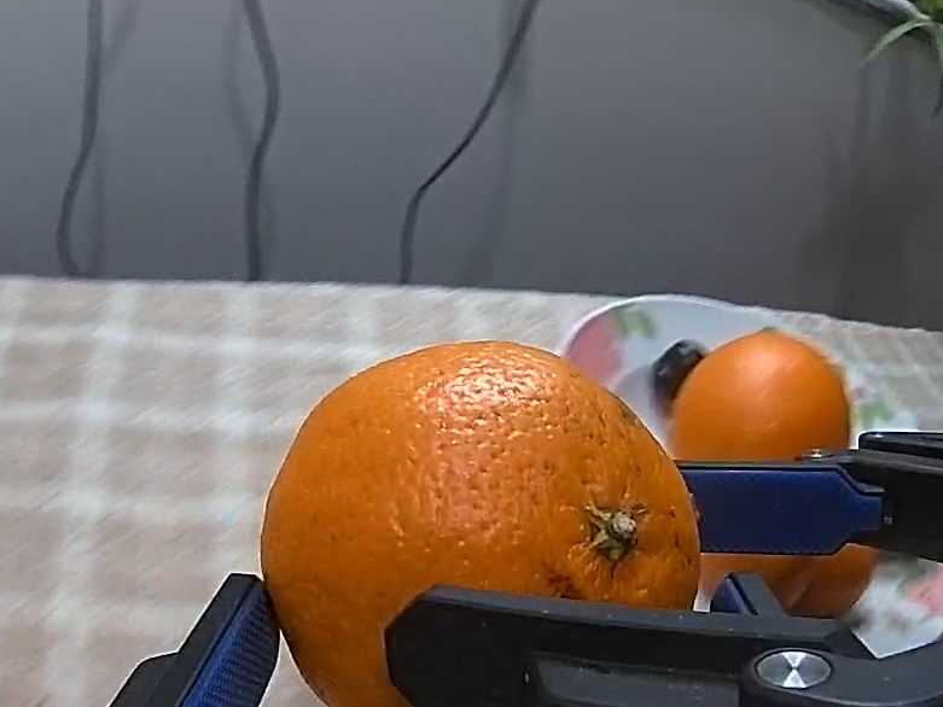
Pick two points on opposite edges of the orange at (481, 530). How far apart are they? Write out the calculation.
Actual span ≈ 6.3 cm
Endpoints: (326, 701), (607, 392)
Span in the image = √((607 - 326)² + (701 - 392)²) = 418 px
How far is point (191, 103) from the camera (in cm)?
40.2
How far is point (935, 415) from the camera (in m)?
0.375
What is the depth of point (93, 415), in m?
0.222
